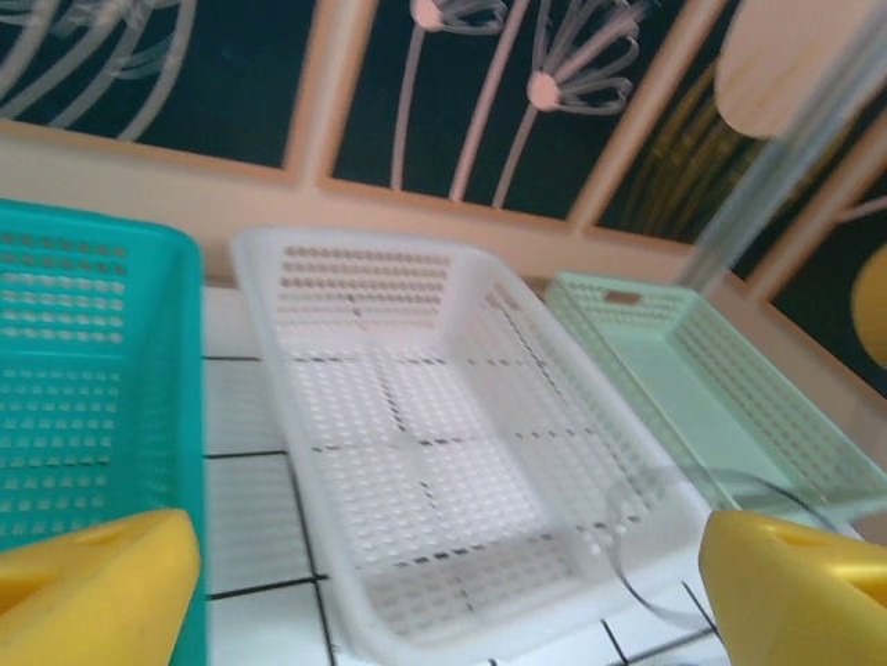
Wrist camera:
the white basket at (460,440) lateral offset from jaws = 14 mm to the right
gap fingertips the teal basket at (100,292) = 392 mm
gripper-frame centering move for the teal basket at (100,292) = 248 mm to the left and 73 mm down
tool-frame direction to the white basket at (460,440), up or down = down
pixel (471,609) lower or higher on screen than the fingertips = lower
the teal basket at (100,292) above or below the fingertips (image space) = above
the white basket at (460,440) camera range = 481 mm
